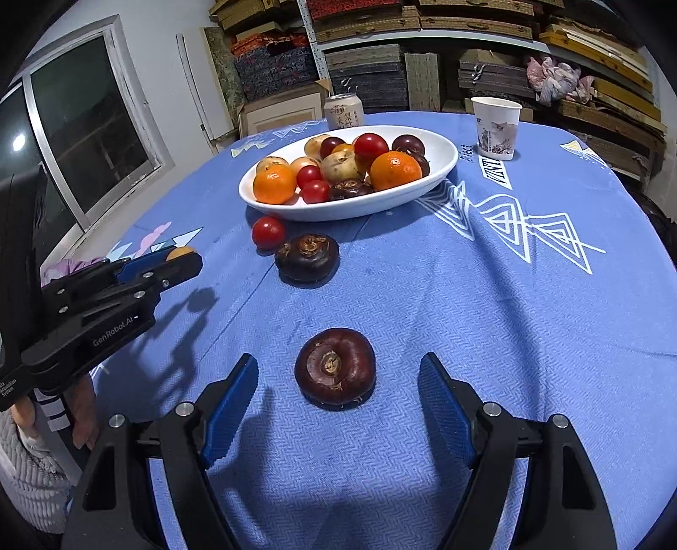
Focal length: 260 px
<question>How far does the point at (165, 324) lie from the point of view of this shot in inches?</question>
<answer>Approximately 7.9 in</answer>
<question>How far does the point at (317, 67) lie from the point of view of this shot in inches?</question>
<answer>Approximately 39.9 in</answer>
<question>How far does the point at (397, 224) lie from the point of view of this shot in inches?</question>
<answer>Approximately 8.7 in</answer>
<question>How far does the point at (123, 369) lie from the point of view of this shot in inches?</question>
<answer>Approximately 6.8 in</answer>
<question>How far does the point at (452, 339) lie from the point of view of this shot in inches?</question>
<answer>Approximately 5.4 in</answer>
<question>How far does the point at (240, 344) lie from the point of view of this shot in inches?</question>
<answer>Approximately 6.6 in</answer>
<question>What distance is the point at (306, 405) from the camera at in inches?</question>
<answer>Approximately 5.2 in</answer>
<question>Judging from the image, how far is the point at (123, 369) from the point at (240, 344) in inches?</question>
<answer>Approximately 5.5 in</answer>
